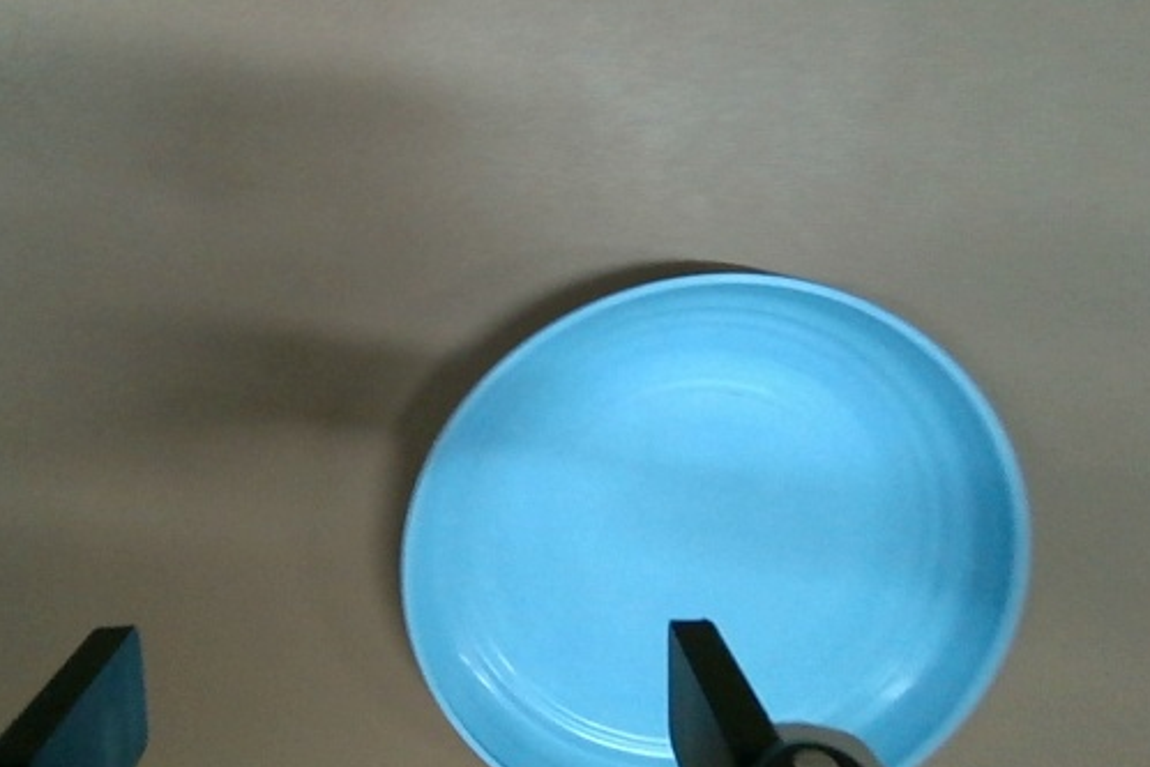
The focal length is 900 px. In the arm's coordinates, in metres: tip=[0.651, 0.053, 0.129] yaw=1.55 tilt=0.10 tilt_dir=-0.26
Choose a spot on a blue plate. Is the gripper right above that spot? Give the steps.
Blue plate: pixel (750, 454)
Spot straight below the gripper: (438, 407)
Gap right in the image ≈ 0.101 m
Gap up in the image ≈ -0.016 m
Image right, in the arm's axes = (cos(yaw), sin(yaw)) = (cos(1.55), sin(1.55)) = (0.021, 1.000)
Image up, in the arm's axes = (-sin(yaw), cos(yaw)) = (-1.000, 0.021)
Move = gap right × image right + gap up × image up = 0.101 × (0.021, 1.000) + (-0.016) × (-1.000, 0.021) = (0.018, 0.101) m
Target = tip + move = (0.651, 0.053) + (0.018, 0.101) = (0.669, 0.154) m
Length of the move = √(0.018² + 0.101²) = 0.103 m
Lined up (within 0.02 m)? 0.103 ≥ 0.02, so no
